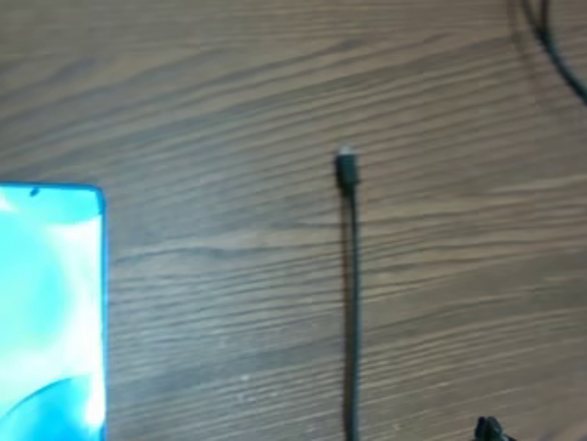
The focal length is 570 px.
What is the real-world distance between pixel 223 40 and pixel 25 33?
0.401ft

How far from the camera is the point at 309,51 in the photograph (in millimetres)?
392

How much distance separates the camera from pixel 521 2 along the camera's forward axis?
48.0 centimetres

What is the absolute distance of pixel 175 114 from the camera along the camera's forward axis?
342 mm

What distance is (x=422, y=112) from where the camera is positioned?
0.414m

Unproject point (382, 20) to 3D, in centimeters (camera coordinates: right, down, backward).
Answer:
(6.0, -14.0, -42.3)

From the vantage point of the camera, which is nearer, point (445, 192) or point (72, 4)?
point (72, 4)

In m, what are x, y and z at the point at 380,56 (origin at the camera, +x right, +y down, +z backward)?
(0.058, -0.112, -0.413)

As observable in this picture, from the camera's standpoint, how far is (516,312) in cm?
40.0

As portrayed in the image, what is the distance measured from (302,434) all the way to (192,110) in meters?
0.202

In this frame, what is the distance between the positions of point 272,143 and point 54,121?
13.3cm

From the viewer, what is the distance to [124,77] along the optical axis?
335 mm

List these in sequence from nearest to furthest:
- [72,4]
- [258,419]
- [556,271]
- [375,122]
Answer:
[258,419] → [72,4] → [375,122] → [556,271]

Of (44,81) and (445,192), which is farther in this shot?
(445,192)

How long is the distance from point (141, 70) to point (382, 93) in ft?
0.538

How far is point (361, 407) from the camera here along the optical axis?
33.9 cm

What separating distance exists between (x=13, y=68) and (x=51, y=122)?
39 millimetres

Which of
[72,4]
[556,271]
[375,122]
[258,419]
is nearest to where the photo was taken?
[258,419]

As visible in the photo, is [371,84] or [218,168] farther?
[371,84]

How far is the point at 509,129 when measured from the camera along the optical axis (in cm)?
44.1

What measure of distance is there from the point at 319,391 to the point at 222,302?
77mm

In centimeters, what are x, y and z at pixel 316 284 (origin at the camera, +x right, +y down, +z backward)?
(1.3, 3.9, -34.8)

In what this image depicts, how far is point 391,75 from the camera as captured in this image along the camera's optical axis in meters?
0.412
